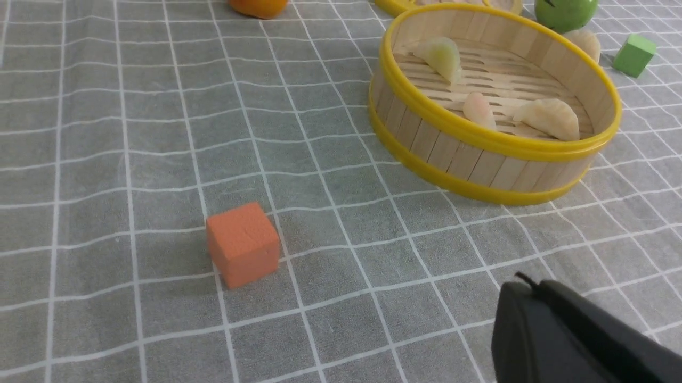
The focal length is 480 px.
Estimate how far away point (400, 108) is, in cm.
39.7
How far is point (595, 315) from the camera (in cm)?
9.8
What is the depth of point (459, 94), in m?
0.459
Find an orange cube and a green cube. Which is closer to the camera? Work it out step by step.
Orange cube: at (242, 237), depth ~ 30.1 cm
Green cube: at (635, 53), depth ~ 62.9 cm
Depths: 30.1 < 62.9
Answer: orange cube
